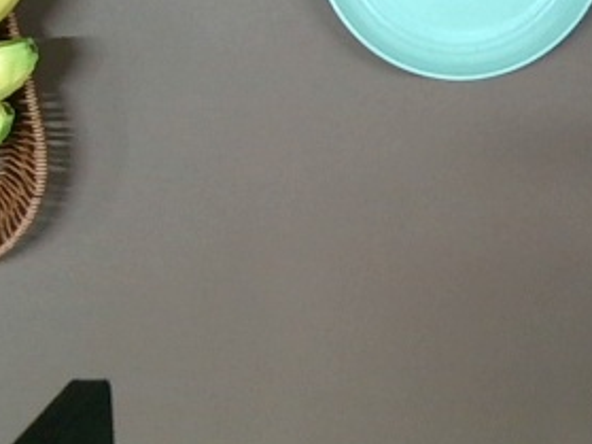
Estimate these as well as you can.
<question>Estimate how far the surface at (525, 300) lies from the surface at (213, 391) in the physical scene. (Unit: inches) Leave out the unit.</question>
<answer>10.3</answer>
<question>Find the depth of the surface at (166, 383). (Unit: inches) Leave out the unit.</question>
<answer>27.5</answer>
<question>For this image, determine the depth of the surface at (160, 277). (Unit: inches) Leave out the unit.</question>
<answer>26.2</answer>
<question>Estimate the distance that separates the surface at (160, 277) and the surface at (122, 264). (Unit: inches) Leave out the unit.</question>
<answer>1.2</answer>
<question>Report the depth value at the surface at (213, 391). (Unit: inches) Leave out the unit.</question>
<answer>27.4</answer>
<question>What's the camera depth reading for the surface at (525, 300)? (Unit: inches) Leave out the unit.</question>
<answer>24.9</answer>
<question>Along the viewing direction, how far away is the surface at (122, 264)? (Unit: inches) Leave out the unit.</question>
<answer>26.2</answer>
<question>Tell me the distance between the camera and the surface at (35, 372). (Unit: inches) Leave out the unit.</question>
<answer>27.9</answer>
